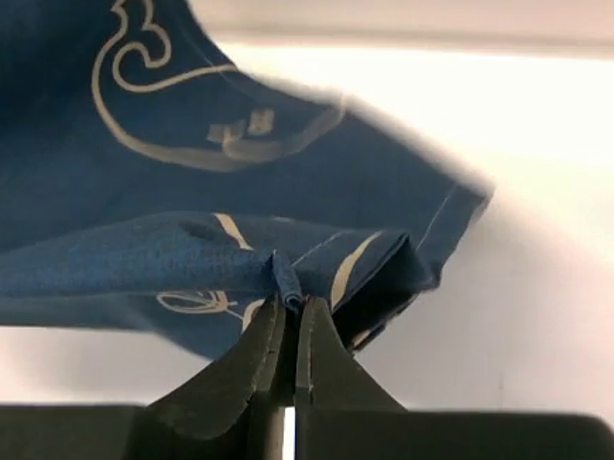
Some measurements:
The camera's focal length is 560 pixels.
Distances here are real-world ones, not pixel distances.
Prompt: Estimate the distance that separates the point at (381, 30) and the point at (316, 352).
Response: around 46.8 cm

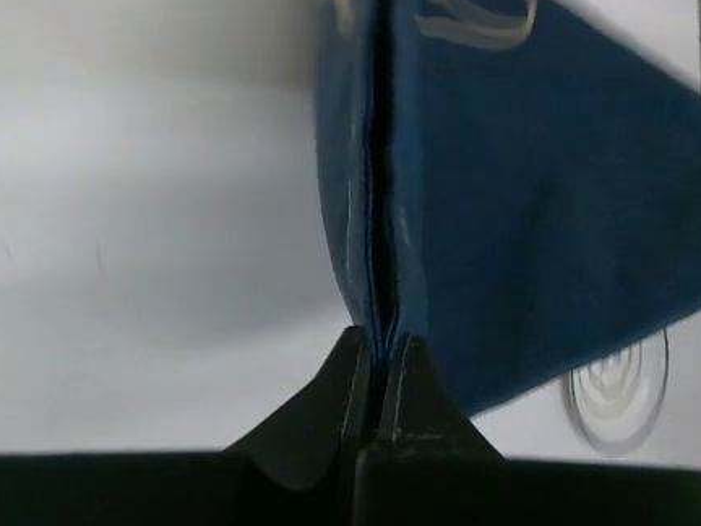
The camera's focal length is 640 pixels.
Prompt: Estimate the distance that separates the point at (185, 401) and the point at (593, 437).
Response: around 42.8 cm

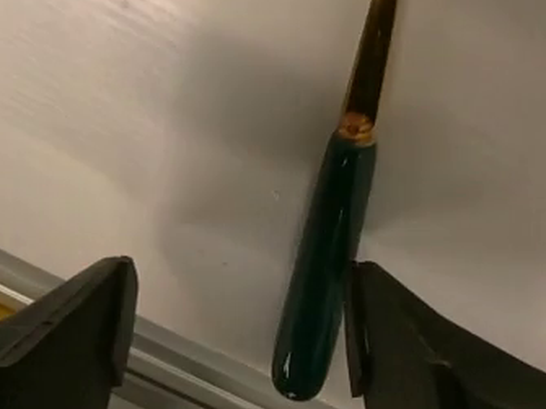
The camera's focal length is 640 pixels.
Prompt: Estimate the distance that separates the point at (303, 62) and the gold spoon located at (343, 240).
Response: around 4.3 cm

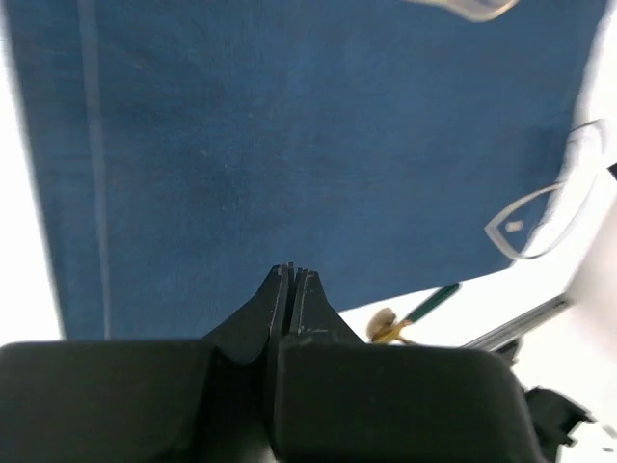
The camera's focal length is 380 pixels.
Prompt: Estimate the distance that separates the point at (49, 258) and the spoon located at (386, 323).
Response: around 30.3 cm

